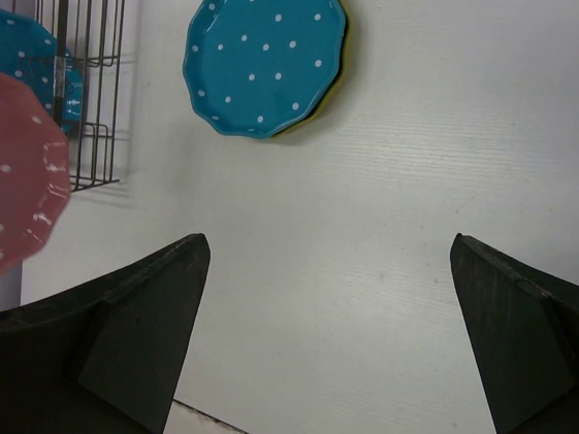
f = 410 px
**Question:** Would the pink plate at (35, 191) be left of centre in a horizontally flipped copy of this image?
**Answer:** no

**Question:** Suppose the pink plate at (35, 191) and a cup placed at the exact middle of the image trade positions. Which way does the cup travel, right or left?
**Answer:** left

